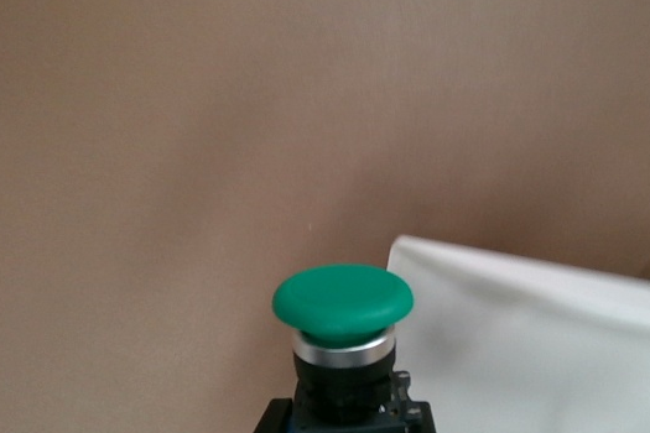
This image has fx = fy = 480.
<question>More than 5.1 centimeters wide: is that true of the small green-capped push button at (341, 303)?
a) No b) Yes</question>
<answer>a) No</answer>
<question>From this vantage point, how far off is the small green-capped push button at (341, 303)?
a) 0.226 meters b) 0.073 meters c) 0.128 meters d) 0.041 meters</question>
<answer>c) 0.128 meters</answer>
